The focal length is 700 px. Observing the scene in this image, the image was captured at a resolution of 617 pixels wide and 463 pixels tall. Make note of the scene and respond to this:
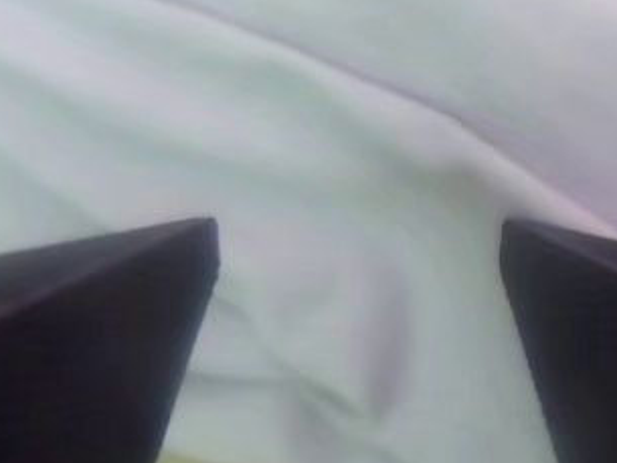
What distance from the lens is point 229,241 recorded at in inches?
5.99

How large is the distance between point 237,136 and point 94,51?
41mm

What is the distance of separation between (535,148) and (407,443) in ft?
0.285

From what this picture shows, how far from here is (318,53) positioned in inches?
5.26

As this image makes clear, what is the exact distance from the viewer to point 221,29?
139 mm

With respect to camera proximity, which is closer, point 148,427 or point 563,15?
point 148,427

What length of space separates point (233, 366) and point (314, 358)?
1.66 inches

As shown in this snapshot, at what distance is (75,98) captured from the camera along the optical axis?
0.157m

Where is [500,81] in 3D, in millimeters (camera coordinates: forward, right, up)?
(126, 36, 28)

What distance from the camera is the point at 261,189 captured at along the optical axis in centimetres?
14.7

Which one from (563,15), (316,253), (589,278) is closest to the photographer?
(589,278)

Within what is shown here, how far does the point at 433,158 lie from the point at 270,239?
0.131ft

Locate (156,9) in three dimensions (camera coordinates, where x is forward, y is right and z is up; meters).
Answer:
(0.144, -0.034, 0.047)

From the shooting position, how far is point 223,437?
20.4cm

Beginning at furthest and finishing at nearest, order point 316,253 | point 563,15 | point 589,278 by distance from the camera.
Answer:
1. point 316,253
2. point 563,15
3. point 589,278

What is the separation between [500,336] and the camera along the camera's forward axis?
0.143 m

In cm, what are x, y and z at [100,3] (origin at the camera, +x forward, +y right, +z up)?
(14.9, -4.9, 5.1)

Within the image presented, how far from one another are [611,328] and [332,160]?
7.8cm

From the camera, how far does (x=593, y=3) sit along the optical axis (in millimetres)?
125

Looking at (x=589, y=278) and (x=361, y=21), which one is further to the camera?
(x=361, y=21)

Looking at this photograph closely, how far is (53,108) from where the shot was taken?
160 millimetres

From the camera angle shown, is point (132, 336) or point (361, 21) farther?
point (361, 21)

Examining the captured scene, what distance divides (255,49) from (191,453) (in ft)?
0.445
